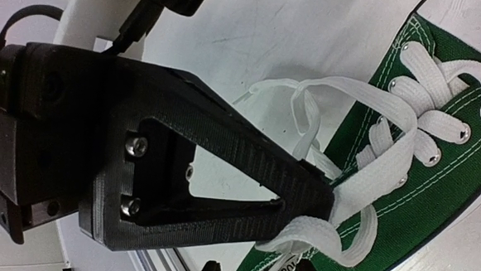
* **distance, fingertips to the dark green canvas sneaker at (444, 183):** 87 millimetres
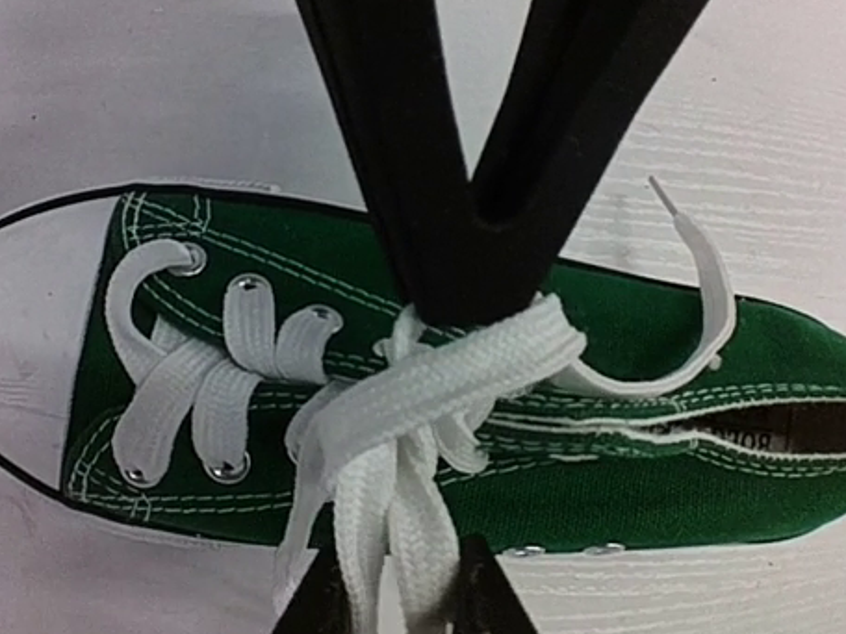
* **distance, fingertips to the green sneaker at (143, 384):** 61 millimetres
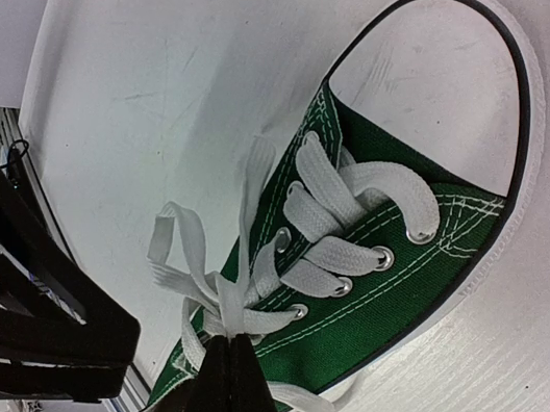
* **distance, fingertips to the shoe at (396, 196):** 61 millimetres
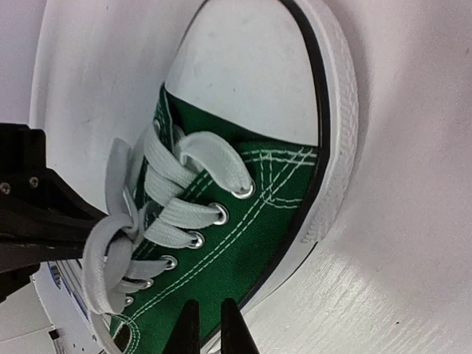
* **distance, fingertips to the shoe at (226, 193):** 43 millimetres
